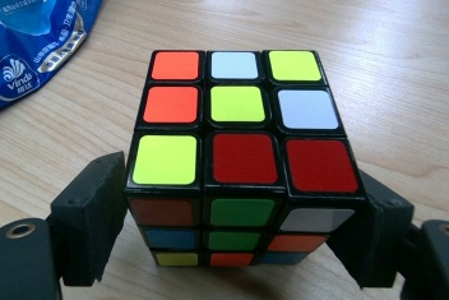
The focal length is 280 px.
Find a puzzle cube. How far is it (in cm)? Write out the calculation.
Pixel: (239, 115)
Endpoints: (129, 158), (352, 158)
Apparent size = 352 - 129 = 223 px
Real size ≈ 4.9 cm
Depth = focal length × real size / apparent size = 280 × 4.9 / 223 = 6.2 cm
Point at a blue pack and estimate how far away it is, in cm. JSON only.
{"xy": [0, 58], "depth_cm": 15.0}
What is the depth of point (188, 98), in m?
0.070
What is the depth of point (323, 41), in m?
0.199
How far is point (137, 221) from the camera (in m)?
0.066
